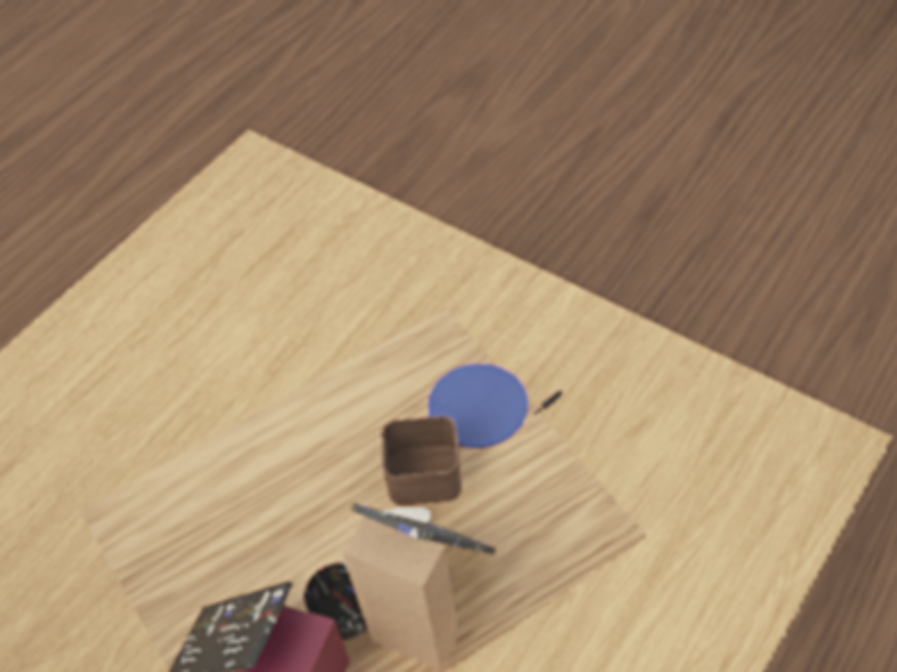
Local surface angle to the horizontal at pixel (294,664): 0 deg
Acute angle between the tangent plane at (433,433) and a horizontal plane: 90 deg
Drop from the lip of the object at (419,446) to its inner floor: 51 mm
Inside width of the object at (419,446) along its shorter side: 60 mm
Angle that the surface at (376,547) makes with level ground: 0 deg
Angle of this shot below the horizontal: 52 deg
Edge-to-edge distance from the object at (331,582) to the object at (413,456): 88 mm
